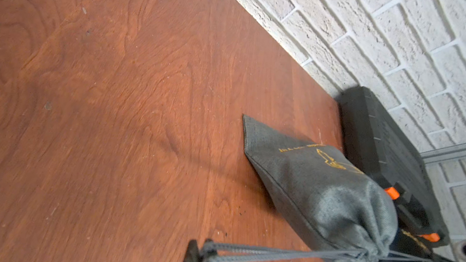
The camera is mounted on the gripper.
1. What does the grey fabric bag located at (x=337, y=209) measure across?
roughly 4.5 in
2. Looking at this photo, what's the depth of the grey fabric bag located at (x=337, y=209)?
8.8 in.
